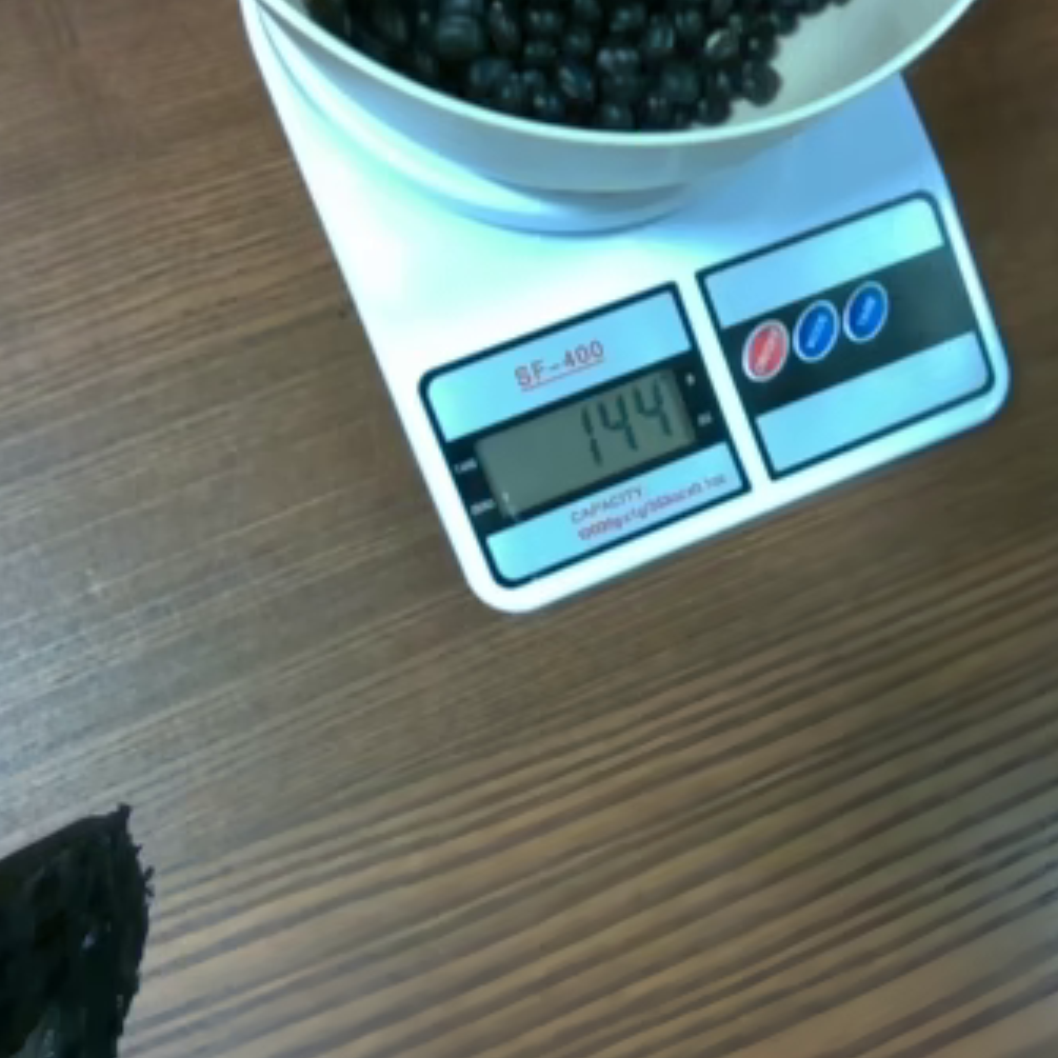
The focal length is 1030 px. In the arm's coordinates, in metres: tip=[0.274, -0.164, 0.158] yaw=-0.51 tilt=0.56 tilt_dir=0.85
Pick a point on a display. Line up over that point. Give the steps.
Display: at (617, 431)
Going straight down, the gripper lands at: (551, 709)
Gap right in the image: about 0.013 m
Gap up in the image: about 0.068 m
Image right, in the arm's axes = (cos(yaw), sin(yaw)) = (cos(-0.51), sin(-0.51)) = (0.873, -0.488)
Image up, in the arm's axes = (-sin(yaw), cos(yaw)) = (0.488, 0.873)
Move = gap right * image right + gap up * image up = 0.013 * (0.873, -0.488) + 0.068 * (0.488, 0.873) = (0.045, 0.053) m
New position = tip + move = (0.274, -0.164) + (0.045, 0.053) = (0.319, -0.111) m
Length of the move = sqrt(0.045^2 + 0.053^2) = 0.070 m
Already lined up (within 0.02 m)? 0.070 >= 0.02, so no
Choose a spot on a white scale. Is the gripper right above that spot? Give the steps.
White scale: at (664, 371)
Going straight down, the gripper lands at: (551, 709)
Gap right in the image: about 0.025 m
Gap up in the image: about 0.084 m
Image right, in the arm's axes = (cos(yaw), sin(yaw)) = (cos(-0.51), sin(-0.51)) = (0.873, -0.488)
Image up, in the arm's axes = (-sin(yaw), cos(yaw)) = (0.488, 0.873)
Move = gap right * image right + gap up * image up = 0.025 * (0.873, -0.488) + 0.084 * (0.488, 0.873) = (0.063, 0.061) m
New position = tip + move = (0.274, -0.164) + (0.063, 0.061) = (0.337, -0.103) m
Length of the move = sqrt(0.063^2 + 0.061^2) = 0.088 m
Lined up (within 0.02 m)? 0.088 >= 0.02, so no
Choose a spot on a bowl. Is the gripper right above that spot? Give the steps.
Bowl: at (434, 121)
Going straight down, the gripper lands at: (551, 709)
Gap right in the image: about -0.027 m
Gap up in the image: about 0.108 m
Image right, in the arm's axes = (cos(yaw), sin(yaw)) = (cos(-0.51), sin(-0.51)) = (0.873, -0.488)
Image up, in the arm's axes = (-sin(yaw), cos(yaw)) = (0.488, 0.873)
Move = gap right * image right + gap up * image up = -0.027 * (0.873, -0.488) + 0.108 * (0.488, 0.873) = (0.029, 0.107) m
New position = tip + move = (0.274, -0.164) + (0.029, 0.107) = (0.303, -0.057) m
Length of the move = sqrt(0.029^2 + 0.107^2) = 0.111 m
Lined up (within 0.02 m)? 0.111 >= 0.02, so no
